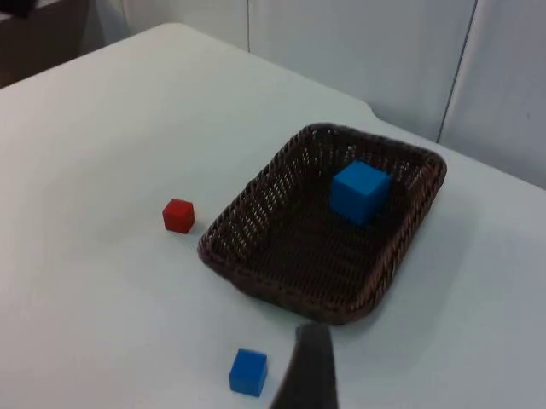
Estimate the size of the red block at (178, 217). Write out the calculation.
Actual size ≈ 3.9 cm
Edges: (178, 199), (178, 232)
Apparent size = 232 − 199 = 33 px
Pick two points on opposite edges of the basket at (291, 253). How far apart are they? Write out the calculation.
Actual size ≈ 19.3 cm
Edges: (253, 179), (403, 255)
Apparent size = √((403 − 253)² + (255 − 179)²) = 168 px
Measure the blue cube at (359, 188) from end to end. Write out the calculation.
Actual size ≈ 6.7 cm
Edges: (345, 217), (370, 167)
Apparent size = √((370 − 345)² + (217 − 167)²) = 56 px
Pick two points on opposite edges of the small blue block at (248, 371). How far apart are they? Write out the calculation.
Actual size ≈ 3.2 cm
Edges: (232, 368), (266, 376)
Apparent size = √((266 − 232)² + (376 − 368)²) = 35 px
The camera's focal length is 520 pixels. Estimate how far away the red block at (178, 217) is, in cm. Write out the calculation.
Distance = focal length × actual size / apparent size = 520 × 3.9 / 33 = 61.5 cm
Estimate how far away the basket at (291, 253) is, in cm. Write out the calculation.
Distance = focal length × actual size / apparent size = 520 × 19.3 / 168 = 59.7 cm
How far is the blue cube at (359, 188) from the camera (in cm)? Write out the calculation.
Distance = focal length × actual size / apparent size = 520 × 6.7 / 56 = 62.2 cm
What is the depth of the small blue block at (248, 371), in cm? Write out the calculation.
Distance = focal length × actual size / apparent size = 520 × 3.2 / 35 = 47.5 cm
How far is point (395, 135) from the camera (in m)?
0.79
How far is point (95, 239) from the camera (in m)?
0.63
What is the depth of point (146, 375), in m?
0.50
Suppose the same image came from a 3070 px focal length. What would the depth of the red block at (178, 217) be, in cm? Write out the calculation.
Distance = focal length × actual size / apparent size = 3070 × 3.9 / 33 = 362.8 cm
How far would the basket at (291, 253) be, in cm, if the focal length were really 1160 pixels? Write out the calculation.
Distance = focal length × actual size / apparent size = 1160 × 19.3 / 168 = 133.3 cm
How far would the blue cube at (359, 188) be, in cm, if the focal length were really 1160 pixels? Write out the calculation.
Distance = focal length × actual size / apparent size = 1160 × 6.7 / 56 = 138.8 cm
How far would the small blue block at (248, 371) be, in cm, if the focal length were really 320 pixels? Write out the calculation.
Distance = focal length × actual size / apparent size = 320 × 3.2 / 35 = 29.3 cm
